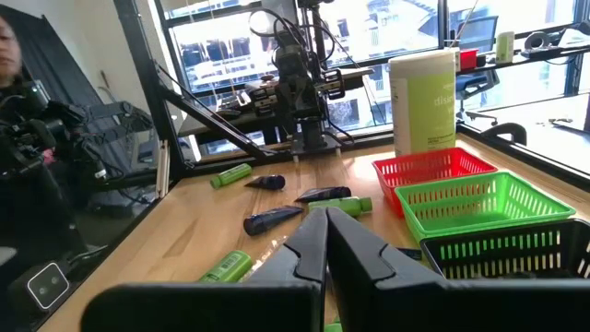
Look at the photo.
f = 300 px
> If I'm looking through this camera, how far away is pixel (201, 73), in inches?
133.8 inches.
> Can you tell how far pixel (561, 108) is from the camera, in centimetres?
323.1 centimetres.
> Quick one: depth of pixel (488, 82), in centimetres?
294.5 centimetres.
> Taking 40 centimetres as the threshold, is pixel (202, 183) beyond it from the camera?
Yes.
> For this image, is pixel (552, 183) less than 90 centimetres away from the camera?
Yes.
